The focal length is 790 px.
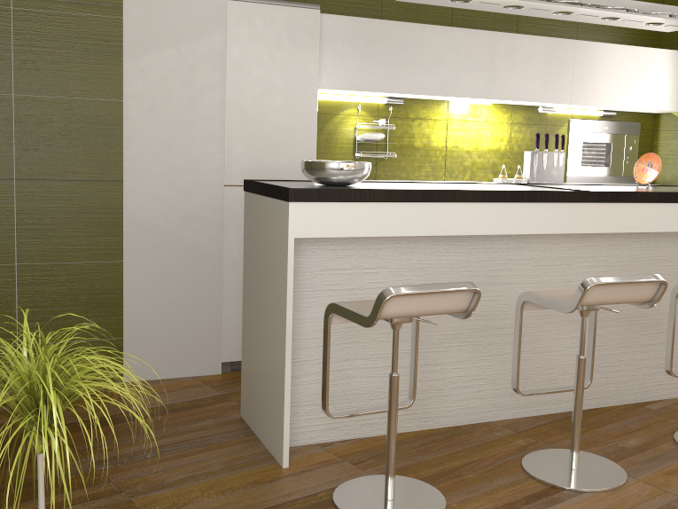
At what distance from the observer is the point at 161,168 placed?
4.18 m

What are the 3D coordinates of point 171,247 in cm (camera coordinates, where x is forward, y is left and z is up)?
(426, 90, 4)

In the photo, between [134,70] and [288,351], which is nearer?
[288,351]

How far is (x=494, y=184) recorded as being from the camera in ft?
13.2

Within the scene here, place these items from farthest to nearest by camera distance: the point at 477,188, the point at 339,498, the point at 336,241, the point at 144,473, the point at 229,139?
the point at 229,139
the point at 477,188
the point at 336,241
the point at 144,473
the point at 339,498

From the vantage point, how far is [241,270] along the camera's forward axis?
4.43 m

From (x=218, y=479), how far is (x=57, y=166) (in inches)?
73.1

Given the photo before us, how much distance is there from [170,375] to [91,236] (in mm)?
879

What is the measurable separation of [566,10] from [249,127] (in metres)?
1.76

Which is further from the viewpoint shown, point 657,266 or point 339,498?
point 657,266

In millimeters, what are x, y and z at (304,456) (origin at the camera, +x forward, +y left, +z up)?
(3335, 145, -849)

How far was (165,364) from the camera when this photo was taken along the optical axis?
4.34 meters

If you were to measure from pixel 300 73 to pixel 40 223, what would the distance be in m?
1.60

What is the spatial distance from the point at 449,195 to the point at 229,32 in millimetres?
1682

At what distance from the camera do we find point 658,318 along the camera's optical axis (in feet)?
13.6

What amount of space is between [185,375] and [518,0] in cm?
262

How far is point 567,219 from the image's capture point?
11.7 feet

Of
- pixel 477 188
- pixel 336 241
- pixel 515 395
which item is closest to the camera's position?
pixel 336 241

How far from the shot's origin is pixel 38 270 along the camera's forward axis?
13.2 feet

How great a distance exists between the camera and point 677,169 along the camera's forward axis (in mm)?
5805

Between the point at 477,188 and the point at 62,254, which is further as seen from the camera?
the point at 62,254

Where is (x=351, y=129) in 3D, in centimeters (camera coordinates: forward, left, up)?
(506, -8, 81)

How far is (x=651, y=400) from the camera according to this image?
420 cm
